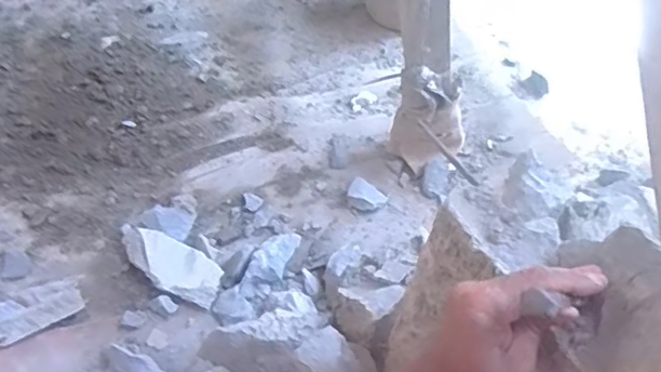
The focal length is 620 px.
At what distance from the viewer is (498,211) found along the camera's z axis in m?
0.54

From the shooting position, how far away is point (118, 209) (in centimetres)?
112.9

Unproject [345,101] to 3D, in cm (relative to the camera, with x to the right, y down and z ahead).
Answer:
(3.1, -18.2, 132.7)

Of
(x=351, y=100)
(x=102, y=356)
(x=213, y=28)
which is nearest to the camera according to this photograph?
(x=102, y=356)

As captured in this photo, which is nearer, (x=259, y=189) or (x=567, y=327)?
(x=567, y=327)

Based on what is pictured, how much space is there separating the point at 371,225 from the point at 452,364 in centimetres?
69.3

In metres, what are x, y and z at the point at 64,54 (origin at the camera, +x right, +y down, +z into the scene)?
(-0.594, -0.293, 1.376)

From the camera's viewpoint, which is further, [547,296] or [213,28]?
[213,28]

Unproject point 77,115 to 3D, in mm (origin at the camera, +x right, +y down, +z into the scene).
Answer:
(-529, -148, 1288)

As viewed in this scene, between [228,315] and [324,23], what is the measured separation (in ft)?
2.72

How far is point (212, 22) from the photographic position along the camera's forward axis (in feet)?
4.90

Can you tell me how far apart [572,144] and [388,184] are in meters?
0.41

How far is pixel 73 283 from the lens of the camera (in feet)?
3.21

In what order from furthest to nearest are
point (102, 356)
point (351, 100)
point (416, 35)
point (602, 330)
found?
point (351, 100)
point (416, 35)
point (102, 356)
point (602, 330)

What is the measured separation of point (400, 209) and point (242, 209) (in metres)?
0.29

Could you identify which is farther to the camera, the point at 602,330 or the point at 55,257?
the point at 55,257

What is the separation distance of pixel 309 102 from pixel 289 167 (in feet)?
0.62

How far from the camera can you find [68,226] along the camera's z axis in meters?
1.08

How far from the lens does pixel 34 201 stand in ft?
3.68

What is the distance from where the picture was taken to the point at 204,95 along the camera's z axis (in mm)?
1306

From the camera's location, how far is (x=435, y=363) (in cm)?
42.7

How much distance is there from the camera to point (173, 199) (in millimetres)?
1126

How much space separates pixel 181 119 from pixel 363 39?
503 millimetres
